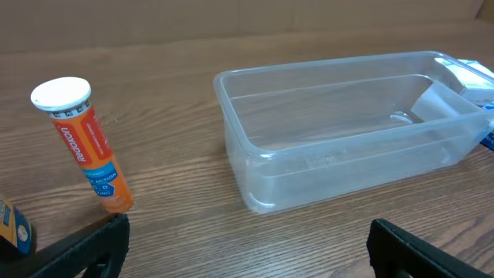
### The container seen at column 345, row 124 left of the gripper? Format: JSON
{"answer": false}

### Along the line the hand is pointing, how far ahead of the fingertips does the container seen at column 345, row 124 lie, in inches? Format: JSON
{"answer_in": 10.8}

